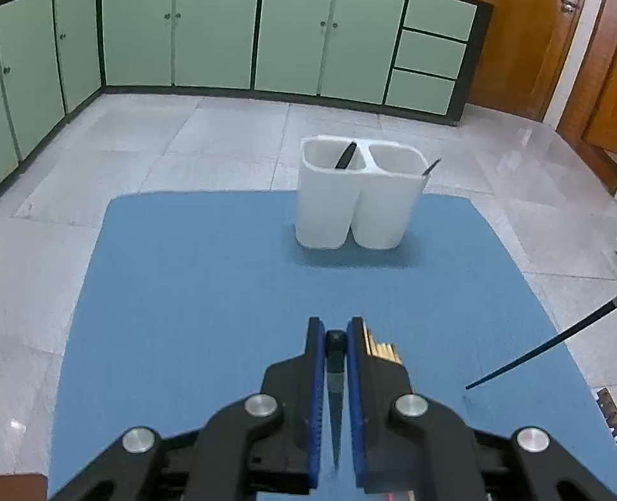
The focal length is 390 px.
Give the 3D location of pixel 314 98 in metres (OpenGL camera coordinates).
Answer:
(0.025, 0.844, -2.080)

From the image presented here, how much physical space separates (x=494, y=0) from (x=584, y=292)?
78.88 inches

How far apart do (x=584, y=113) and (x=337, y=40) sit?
6.627 feet

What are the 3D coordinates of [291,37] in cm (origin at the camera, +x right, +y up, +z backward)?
(-10.1, 110.6, -183.5)

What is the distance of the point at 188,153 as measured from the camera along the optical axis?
1.604 metres

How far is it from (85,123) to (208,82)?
72.7 centimetres

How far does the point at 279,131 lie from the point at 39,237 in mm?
1181

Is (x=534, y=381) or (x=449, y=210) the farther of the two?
(x=449, y=210)

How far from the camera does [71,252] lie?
1.111m

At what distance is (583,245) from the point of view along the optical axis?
1458mm

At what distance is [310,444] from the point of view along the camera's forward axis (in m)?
0.070

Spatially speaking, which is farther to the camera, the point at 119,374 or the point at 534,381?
the point at 534,381

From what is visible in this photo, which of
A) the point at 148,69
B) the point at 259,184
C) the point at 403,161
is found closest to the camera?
the point at 403,161

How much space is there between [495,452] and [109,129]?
2.051 m

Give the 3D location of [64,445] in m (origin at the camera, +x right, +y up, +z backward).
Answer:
(-0.226, -0.179, -0.277)

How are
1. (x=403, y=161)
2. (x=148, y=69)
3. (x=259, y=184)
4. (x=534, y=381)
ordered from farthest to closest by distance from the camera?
(x=148, y=69) > (x=259, y=184) > (x=403, y=161) > (x=534, y=381)

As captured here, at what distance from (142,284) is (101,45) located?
83.55 inches

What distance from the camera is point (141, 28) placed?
1783mm

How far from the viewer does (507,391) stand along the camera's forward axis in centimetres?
37.0

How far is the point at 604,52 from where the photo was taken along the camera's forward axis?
1.972m

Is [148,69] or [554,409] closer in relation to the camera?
[554,409]

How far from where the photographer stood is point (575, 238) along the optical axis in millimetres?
1491

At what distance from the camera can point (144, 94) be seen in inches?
80.81
